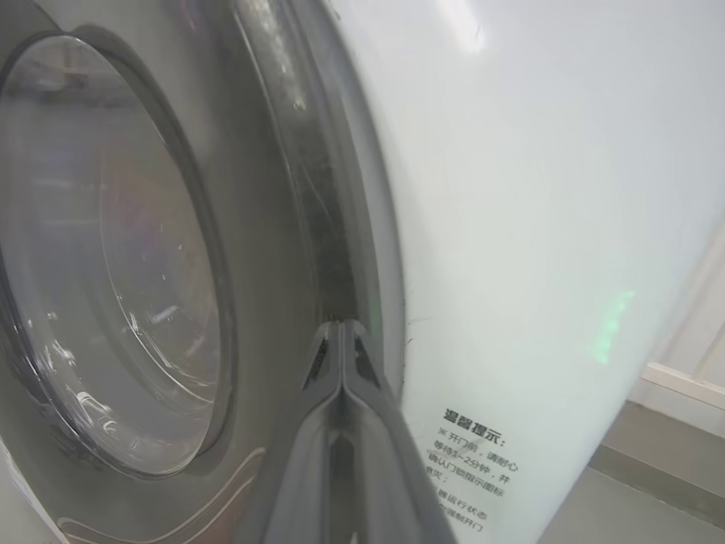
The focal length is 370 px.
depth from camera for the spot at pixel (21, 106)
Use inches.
7.6 inches, roughly.
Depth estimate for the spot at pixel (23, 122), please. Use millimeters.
About 201 millimeters from the camera.
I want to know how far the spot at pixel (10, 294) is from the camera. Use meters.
Depth: 0.261 meters.
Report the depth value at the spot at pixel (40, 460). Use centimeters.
Close to 26.8 centimeters.
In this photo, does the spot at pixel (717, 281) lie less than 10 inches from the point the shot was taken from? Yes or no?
No
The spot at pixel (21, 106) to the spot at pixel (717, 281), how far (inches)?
Somewhere around 40.7 inches.
